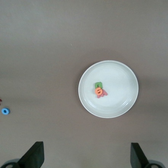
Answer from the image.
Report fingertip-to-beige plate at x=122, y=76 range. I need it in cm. around 35.9 cm
